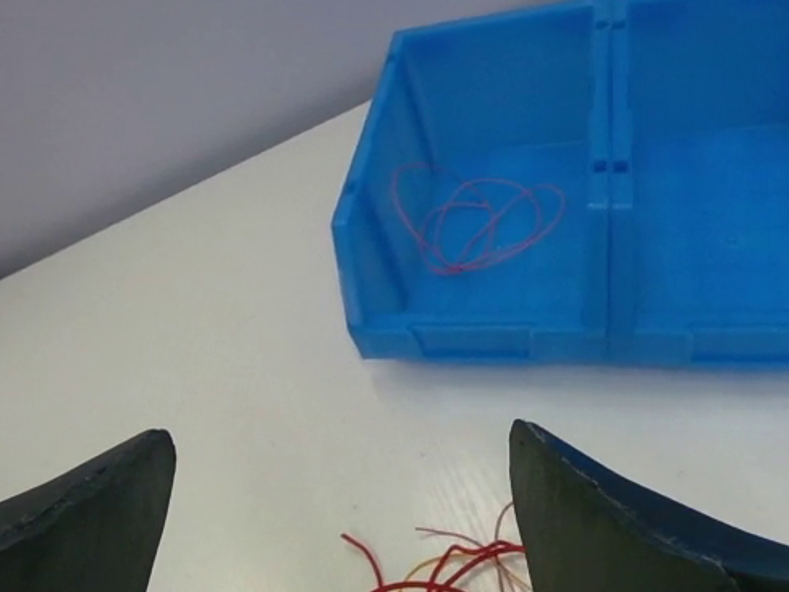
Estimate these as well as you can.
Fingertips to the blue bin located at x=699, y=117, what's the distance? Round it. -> approximately 18 in
